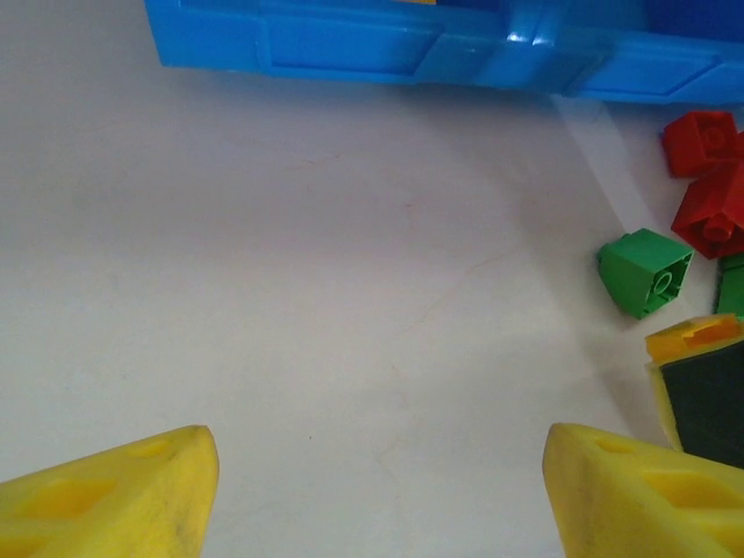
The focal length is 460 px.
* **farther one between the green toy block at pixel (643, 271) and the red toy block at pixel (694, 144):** the red toy block
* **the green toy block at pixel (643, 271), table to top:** 3 cm
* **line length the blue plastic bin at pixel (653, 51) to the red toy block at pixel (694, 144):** 7 cm
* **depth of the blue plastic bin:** 22 cm
